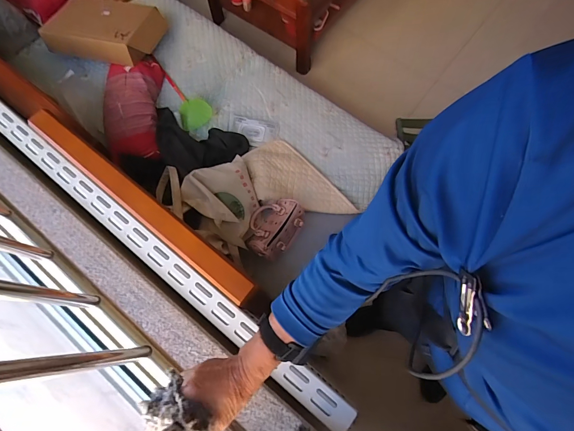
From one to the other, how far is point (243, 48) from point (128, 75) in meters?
0.484

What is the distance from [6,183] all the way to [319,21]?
4.806 ft

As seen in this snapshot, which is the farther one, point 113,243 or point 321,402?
point 113,243

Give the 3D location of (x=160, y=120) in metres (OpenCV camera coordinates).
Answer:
(-0.448, -0.334, 1.167)

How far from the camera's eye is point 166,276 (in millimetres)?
761

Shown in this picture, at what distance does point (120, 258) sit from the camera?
747 millimetres

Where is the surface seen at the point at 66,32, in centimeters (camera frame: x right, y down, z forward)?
(-82.1, -68.1, 123.0)

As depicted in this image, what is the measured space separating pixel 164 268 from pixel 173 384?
365mm

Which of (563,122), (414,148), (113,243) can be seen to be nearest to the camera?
(563,122)

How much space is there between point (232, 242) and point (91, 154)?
1.388 ft

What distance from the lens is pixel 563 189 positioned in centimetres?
18.3

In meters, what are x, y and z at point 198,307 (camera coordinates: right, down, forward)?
(-0.198, 0.207, 0.741)

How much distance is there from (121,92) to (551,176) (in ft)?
4.461

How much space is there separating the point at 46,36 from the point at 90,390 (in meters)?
1.362

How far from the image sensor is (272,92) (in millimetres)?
1303

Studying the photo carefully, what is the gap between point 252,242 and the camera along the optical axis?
1023 millimetres

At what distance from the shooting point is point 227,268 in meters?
0.704

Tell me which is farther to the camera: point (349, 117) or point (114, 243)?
point (349, 117)

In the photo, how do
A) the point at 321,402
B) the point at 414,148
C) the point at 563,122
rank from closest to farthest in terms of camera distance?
1. the point at 563,122
2. the point at 414,148
3. the point at 321,402

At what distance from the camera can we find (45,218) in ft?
2.563

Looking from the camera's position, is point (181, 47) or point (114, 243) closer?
point (114, 243)

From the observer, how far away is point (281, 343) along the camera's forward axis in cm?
45.0

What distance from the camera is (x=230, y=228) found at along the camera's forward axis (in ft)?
3.212
